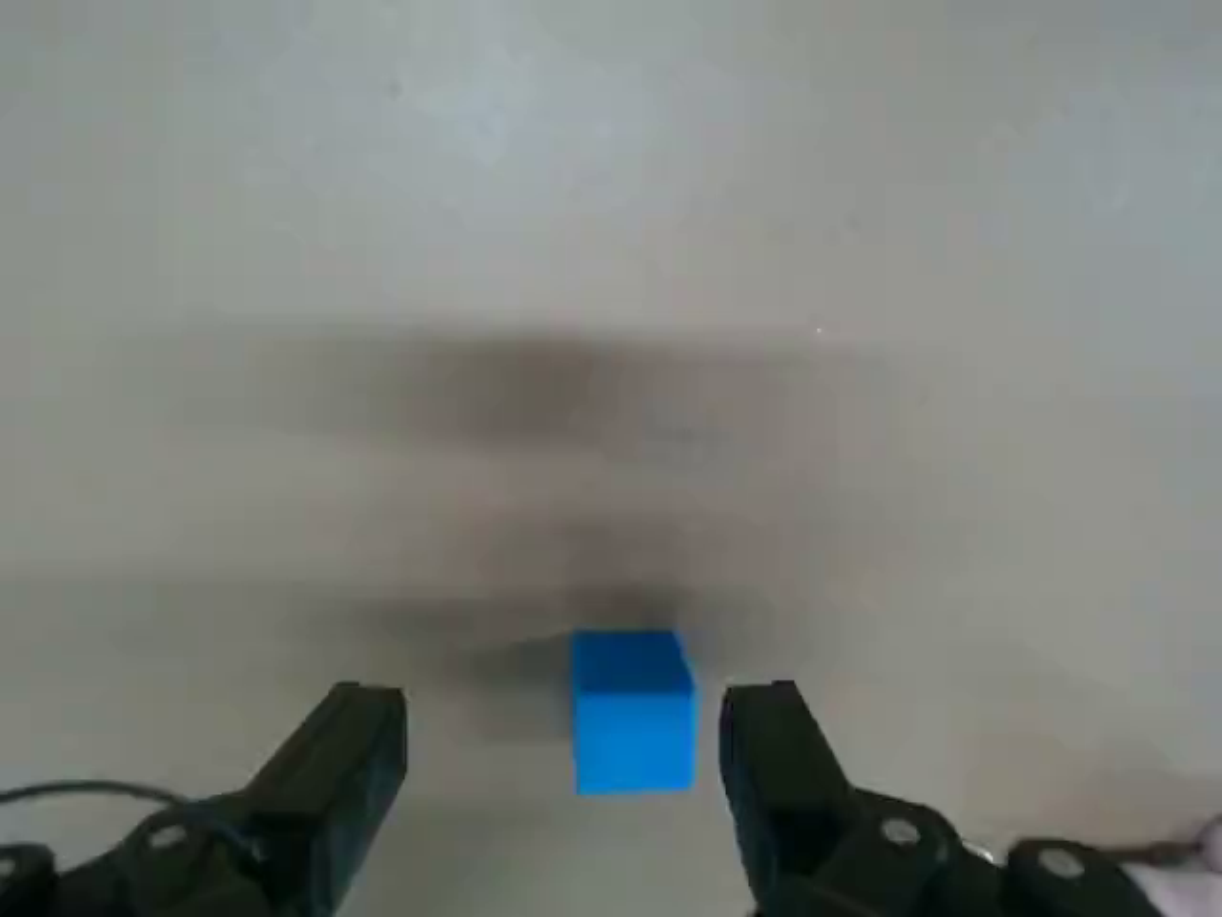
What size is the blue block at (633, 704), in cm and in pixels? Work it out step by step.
Real size ≈ 4.8 cm
Edge pixels: (631, 631), (637, 793)
Size in the image = √((637 - 631)² + (793 - 631)²) = 162 px
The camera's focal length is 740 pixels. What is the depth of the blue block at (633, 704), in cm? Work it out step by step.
Distance = focal length × real size / size in the image = 740 × 4.8 / 162 = 21.9 cm
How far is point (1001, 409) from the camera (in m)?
0.232
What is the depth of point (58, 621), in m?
0.220
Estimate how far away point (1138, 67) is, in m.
0.205
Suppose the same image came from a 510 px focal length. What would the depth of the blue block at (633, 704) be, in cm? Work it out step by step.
Distance = focal length × real size / size in the image = 510 × 4.8 / 162 = 15.1 cm
